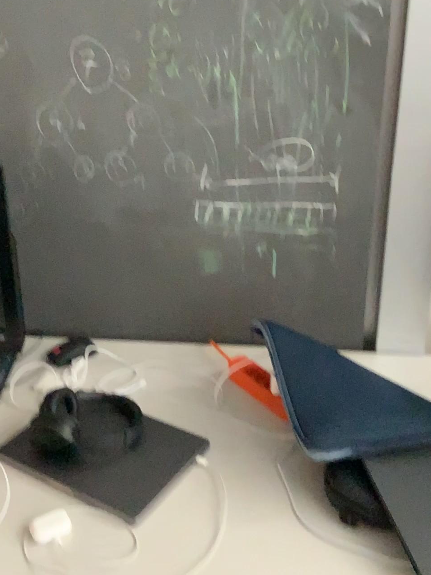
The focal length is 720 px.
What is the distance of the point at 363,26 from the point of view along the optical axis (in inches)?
50.7

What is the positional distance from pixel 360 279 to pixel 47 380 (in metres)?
0.68

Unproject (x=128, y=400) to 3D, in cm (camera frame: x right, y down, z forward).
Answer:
(-17, 21, 138)

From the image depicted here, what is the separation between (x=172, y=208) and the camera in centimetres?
149

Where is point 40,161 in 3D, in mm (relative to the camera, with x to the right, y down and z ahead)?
(-363, -262, 1473)

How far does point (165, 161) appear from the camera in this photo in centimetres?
144

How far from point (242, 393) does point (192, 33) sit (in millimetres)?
695

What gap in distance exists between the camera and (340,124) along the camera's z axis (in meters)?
1.37

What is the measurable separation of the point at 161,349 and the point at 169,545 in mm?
551

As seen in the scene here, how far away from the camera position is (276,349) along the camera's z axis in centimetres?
128

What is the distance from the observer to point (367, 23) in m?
1.28

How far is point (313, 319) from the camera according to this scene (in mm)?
1577

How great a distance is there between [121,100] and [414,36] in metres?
0.56

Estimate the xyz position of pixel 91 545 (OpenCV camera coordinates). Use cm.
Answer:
(-18, 38, 109)

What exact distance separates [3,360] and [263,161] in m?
0.66

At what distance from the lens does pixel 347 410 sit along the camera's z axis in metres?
1.16

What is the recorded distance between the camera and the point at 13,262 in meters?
1.58
